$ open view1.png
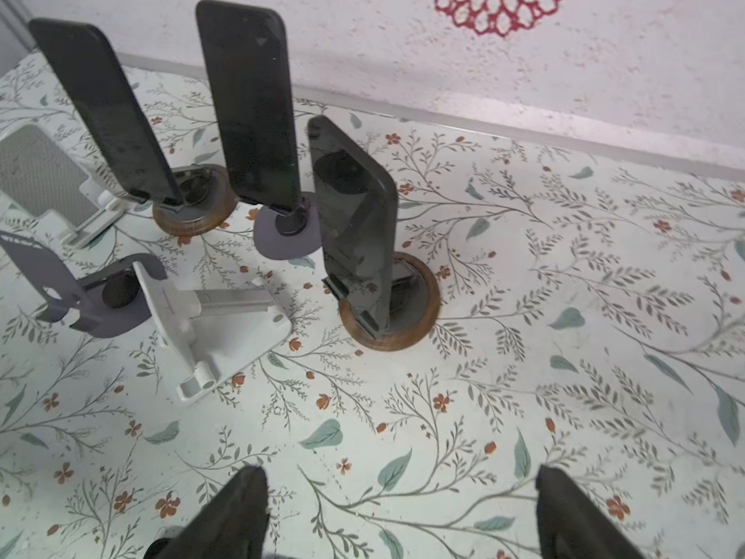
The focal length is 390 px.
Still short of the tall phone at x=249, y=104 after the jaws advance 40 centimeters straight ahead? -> no
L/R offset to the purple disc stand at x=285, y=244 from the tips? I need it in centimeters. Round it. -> Close to 11 centimeters left.
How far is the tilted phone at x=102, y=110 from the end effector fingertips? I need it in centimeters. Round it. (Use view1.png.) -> My estimate: 38 centimeters.
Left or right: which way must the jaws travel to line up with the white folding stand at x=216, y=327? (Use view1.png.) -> Left, I think.
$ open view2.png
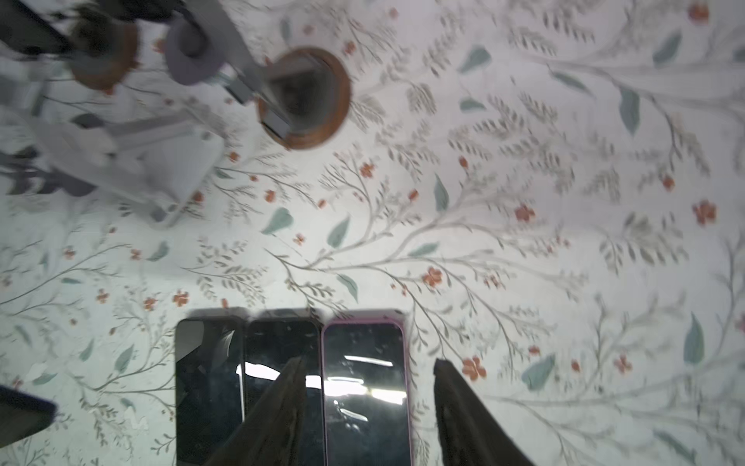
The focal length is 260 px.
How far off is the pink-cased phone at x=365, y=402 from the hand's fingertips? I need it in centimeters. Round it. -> I'd put it at 15 centimeters.
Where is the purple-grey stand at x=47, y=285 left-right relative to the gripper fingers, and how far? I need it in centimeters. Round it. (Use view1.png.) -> I'd say 29 centimeters left.
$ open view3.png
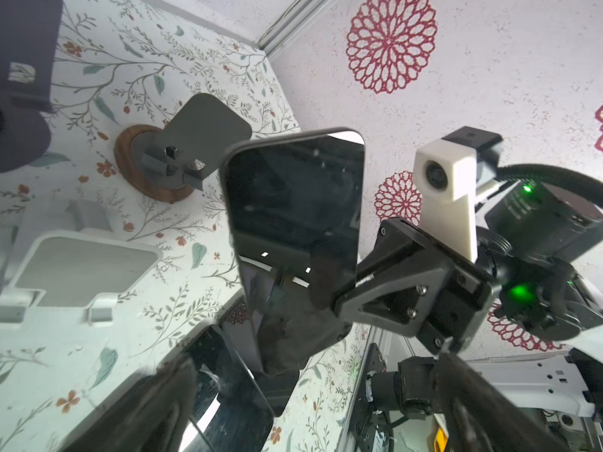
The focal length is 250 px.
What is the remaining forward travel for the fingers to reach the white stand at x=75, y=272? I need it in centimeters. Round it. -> About 8 centimeters.
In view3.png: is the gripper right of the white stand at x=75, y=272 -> yes
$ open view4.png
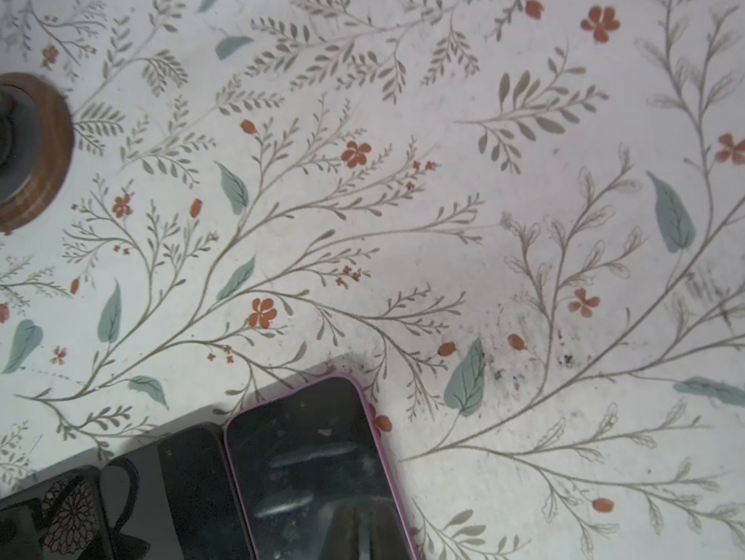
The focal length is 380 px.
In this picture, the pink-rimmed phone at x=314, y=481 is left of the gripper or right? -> Left.
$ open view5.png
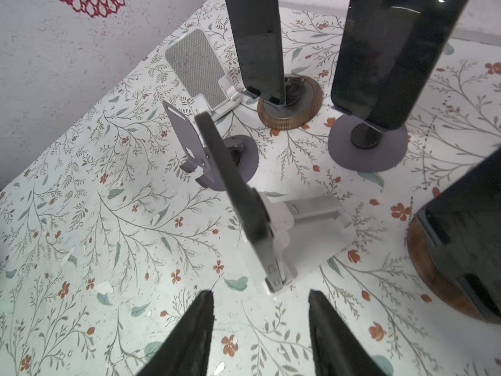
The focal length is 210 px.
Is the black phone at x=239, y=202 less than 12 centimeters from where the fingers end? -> yes
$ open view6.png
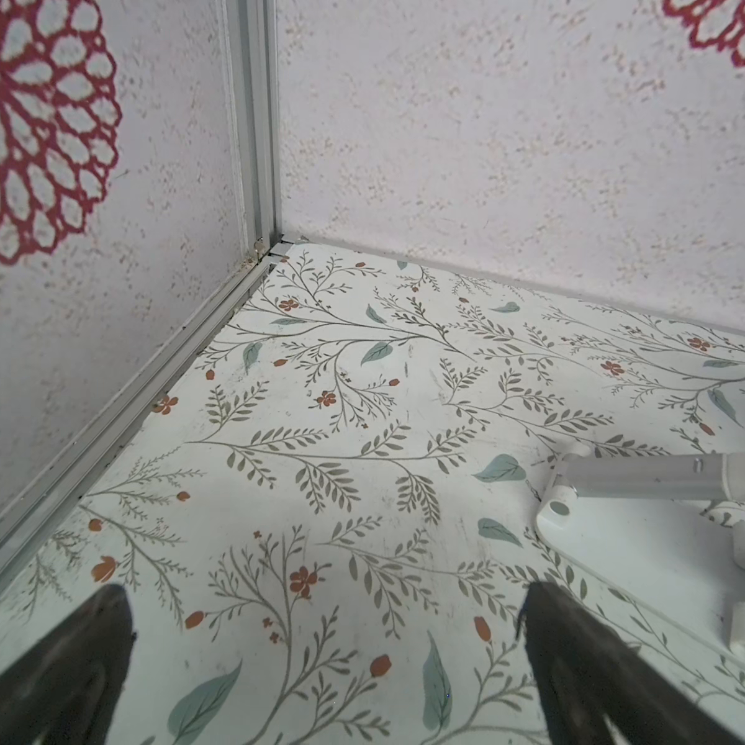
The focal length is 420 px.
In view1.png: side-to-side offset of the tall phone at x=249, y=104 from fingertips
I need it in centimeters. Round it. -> Just about 11 centimeters left.
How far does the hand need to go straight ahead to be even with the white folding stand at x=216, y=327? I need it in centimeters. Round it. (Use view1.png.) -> Looks like 23 centimeters.
